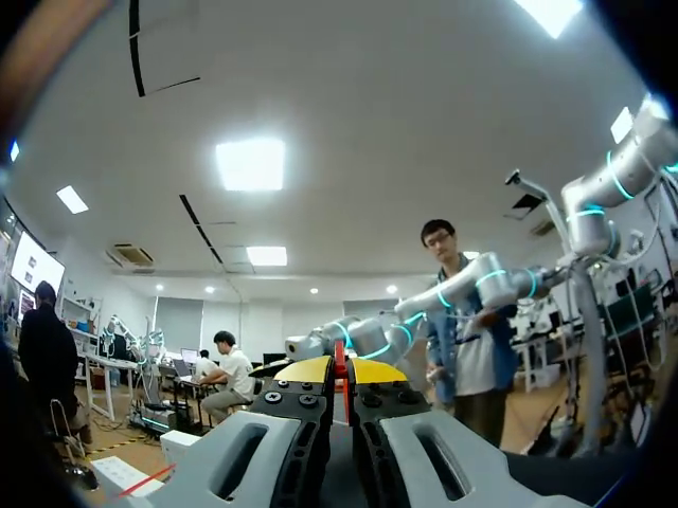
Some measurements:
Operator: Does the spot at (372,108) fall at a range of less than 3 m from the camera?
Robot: yes
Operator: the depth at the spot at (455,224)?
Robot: about 3.00 m
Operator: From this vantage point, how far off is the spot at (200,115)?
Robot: about 1.19 m
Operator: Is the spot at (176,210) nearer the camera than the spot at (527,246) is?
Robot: yes
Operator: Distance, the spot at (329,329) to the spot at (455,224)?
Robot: about 2.99 m
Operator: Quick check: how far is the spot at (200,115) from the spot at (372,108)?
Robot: about 1.33 m
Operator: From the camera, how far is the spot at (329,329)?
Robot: about 0.64 m
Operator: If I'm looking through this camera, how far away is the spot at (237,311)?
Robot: about 4.90 m
